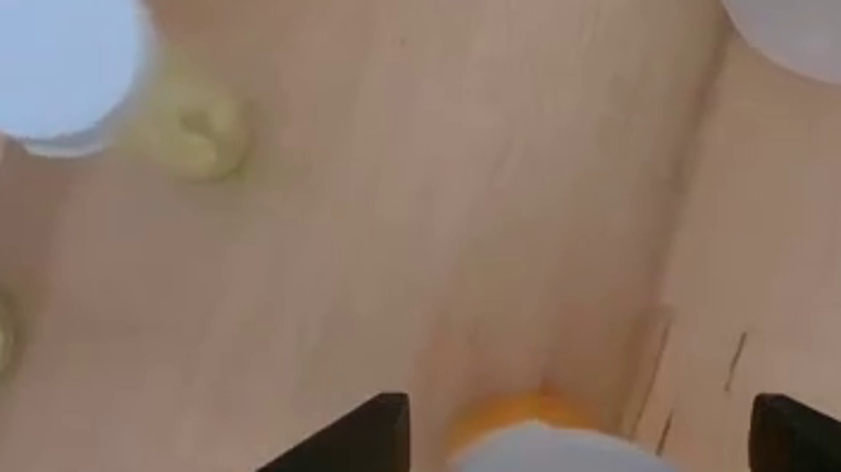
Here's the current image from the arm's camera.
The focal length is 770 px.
Question: Measuring sideways from the white cap seen at (x=41, y=20), which edge of the frame, left or right, could a ruler reach only in the longest distance?
Answer: Right

Question: If the white cap seen at (x=41, y=20) were nudged toward the picture's centre line, which way would it travel, right or left?
Answer: Right

